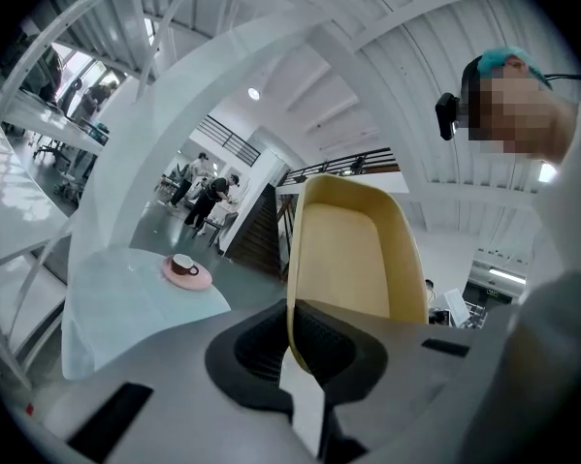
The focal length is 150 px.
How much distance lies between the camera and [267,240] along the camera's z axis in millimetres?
3695

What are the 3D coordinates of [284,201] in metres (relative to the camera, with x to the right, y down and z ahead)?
(-0.203, -1.042, 4.987)

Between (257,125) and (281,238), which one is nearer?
(281,238)

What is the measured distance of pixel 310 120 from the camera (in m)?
5.030

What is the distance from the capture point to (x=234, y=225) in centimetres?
253.2

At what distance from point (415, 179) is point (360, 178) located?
47.38 inches

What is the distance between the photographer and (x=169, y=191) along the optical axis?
3.695 m

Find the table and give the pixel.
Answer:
(135,306)

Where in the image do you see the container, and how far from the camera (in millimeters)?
(354, 261), 152 millimeters

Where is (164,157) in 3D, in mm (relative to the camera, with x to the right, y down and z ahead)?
(-570, -332, 492)

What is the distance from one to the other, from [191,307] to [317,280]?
1.860ft

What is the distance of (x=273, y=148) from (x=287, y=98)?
2185mm

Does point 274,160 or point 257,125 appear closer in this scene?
point 274,160

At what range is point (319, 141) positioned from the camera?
19.141 feet

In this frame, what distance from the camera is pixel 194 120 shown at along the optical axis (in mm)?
520

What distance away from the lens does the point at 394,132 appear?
3.950 feet

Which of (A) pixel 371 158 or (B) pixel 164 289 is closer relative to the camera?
(B) pixel 164 289

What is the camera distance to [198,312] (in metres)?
0.461

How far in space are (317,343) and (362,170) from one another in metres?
3.853
